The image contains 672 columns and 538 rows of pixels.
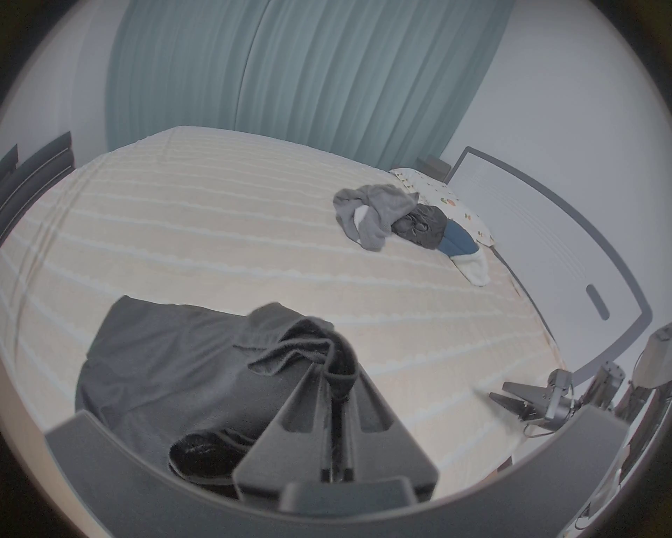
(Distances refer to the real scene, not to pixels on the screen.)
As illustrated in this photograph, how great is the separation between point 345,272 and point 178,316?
263 millimetres

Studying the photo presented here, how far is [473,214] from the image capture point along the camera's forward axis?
0.761 m

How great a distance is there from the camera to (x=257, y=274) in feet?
0.866

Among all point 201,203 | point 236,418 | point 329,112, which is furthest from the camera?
point 329,112

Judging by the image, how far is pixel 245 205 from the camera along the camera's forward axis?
1.224ft

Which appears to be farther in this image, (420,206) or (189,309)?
(420,206)

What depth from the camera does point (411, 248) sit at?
481mm

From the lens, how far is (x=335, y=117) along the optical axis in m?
1.120

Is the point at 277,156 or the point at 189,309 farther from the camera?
the point at 277,156

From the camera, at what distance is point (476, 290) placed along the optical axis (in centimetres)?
45.3

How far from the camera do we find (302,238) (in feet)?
1.165

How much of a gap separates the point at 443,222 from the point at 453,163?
1.185 meters

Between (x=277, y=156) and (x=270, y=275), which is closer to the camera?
(x=270, y=275)

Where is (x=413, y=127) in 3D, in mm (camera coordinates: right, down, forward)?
(649, -1166, 1184)

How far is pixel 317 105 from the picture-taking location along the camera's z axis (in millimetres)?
1050

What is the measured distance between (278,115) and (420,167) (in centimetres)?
125.9

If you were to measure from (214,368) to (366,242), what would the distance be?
34.5 centimetres

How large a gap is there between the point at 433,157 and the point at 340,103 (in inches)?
35.40

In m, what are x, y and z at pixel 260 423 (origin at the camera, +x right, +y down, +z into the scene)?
(-0.068, 0.142, 0.128)

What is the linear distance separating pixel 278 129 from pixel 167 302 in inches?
58.48

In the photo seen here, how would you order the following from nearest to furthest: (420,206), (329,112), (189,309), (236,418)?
(236,418), (189,309), (420,206), (329,112)

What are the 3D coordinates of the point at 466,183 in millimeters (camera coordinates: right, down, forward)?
(904, -589, 1006)

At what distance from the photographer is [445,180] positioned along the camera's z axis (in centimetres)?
120.4
